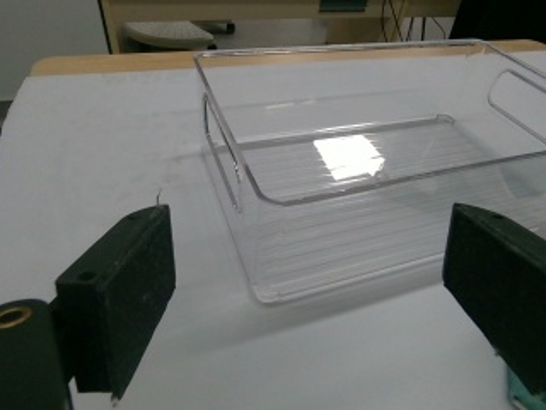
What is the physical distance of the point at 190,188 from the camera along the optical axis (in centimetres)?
26.5

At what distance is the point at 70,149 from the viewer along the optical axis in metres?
0.286

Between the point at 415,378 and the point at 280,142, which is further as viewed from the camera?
the point at 280,142

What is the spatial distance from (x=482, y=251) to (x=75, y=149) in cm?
29.0

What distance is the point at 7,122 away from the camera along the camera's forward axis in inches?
12.02

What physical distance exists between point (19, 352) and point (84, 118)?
1.010ft

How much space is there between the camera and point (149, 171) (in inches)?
10.79

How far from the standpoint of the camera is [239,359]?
18.0cm

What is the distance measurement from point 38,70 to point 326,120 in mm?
326

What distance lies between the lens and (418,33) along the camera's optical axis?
1.696 meters

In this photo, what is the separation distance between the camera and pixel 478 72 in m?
0.332

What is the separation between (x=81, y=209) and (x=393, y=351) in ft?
0.681

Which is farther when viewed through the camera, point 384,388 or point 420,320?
point 420,320

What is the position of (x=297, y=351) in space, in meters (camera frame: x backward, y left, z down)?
(-0.186, -0.012, 0.073)

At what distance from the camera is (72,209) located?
0.240m

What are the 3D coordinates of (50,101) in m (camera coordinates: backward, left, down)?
(-0.333, 0.202, -0.094)

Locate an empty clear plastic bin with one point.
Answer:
(386,171)

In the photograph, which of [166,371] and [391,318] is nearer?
[166,371]
